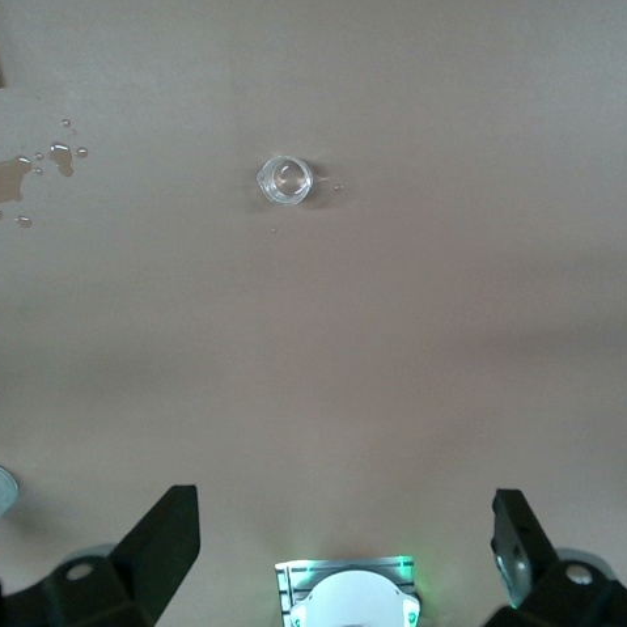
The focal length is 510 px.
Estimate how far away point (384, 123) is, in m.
0.542
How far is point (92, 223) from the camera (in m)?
0.562
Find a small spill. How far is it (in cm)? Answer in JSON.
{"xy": [59, 152], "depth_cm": 53.7}
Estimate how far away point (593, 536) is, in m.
0.732
